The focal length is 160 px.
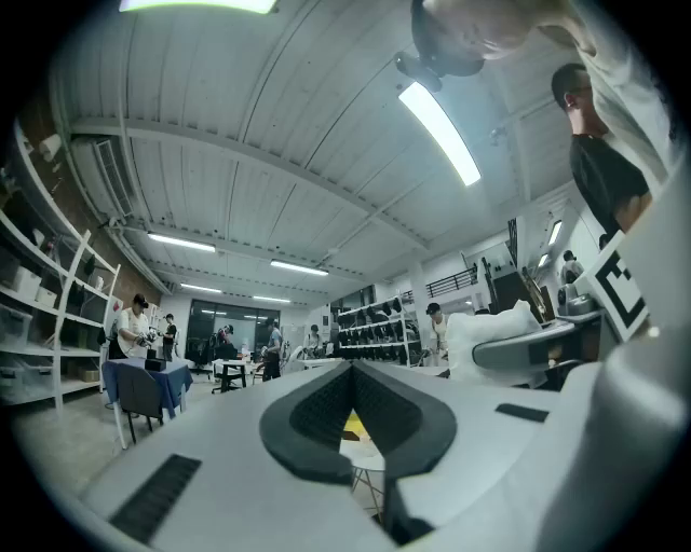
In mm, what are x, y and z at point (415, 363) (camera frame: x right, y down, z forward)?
(1188, 1517, 2549)

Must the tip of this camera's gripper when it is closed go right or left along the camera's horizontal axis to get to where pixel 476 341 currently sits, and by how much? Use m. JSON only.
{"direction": "right", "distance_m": 0.120}

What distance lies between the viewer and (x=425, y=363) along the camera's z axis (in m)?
2.566

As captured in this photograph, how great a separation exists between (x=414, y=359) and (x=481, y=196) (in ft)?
9.429

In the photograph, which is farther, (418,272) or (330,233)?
(418,272)

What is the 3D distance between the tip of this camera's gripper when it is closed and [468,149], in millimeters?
1764

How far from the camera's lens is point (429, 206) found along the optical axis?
7.125ft

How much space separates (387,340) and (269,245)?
2920 millimetres

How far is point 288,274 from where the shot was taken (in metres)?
4.054

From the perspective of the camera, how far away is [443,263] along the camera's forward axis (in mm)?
7218

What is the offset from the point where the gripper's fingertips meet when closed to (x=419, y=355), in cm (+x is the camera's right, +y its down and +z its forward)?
(129.3, 135.1, 253.5)

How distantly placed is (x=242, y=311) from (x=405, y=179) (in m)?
6.020

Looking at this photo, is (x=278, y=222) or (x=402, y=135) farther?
(x=278, y=222)

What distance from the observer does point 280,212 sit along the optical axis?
7.111 ft

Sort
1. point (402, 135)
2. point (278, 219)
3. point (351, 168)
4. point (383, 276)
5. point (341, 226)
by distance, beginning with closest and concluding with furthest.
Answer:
point (402, 135), point (351, 168), point (278, 219), point (341, 226), point (383, 276)

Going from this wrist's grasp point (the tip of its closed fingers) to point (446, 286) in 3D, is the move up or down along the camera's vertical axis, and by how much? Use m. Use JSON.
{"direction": "down", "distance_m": 0.336}

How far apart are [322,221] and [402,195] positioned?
1.234m

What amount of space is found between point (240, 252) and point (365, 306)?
106.94 inches

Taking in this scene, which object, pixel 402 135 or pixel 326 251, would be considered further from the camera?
pixel 326 251

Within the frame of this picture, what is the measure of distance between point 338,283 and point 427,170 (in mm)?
3754

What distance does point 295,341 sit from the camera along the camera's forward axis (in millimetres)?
5738

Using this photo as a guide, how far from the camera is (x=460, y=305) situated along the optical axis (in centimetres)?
664.2

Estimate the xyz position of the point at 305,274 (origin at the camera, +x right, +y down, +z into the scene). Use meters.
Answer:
(-1.107, -0.097, 4.124)

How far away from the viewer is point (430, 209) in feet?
7.303

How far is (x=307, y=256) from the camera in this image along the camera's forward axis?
3343mm

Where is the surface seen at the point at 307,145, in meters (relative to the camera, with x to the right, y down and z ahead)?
(-0.407, -1.343, 1.337)

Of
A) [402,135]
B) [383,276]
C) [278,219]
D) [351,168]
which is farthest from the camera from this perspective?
[383,276]
